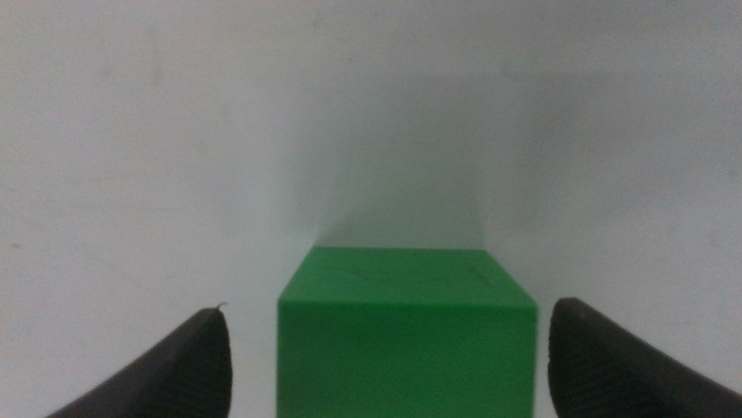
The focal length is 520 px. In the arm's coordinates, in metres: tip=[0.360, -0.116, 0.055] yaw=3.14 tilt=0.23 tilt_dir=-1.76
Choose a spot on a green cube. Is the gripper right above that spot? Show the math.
Green cube: pixel (406, 338)
Where the gripper would land: (388, 346)
Gap right in the image: about 0.003 m
Gap up in the image: about 0.006 m
Image right, in the arm's axes = (cos(yaw), sin(yaw)) = (cos(3.14), sin(3.14)) = (-1.000, 0.002)
Image up, in the arm's axes = (-sin(yaw), cos(yaw)) = (-0.002, -1.000)
Move = gap right * image right + gap up * image up = 0.003 * (-1.000, 0.002) + 0.006 * (-0.002, -1.000) = (-0.003, -0.006) m
New position = tip + move = (0.360, -0.116) + (-0.003, -0.006) = (0.357, -0.122) m
Distance to move = sqrt((-0.003)^2 + (-0.006)^2) = 0.007 m
Lined up (within 0.02 m)? 0.007 < 0.02, so yes
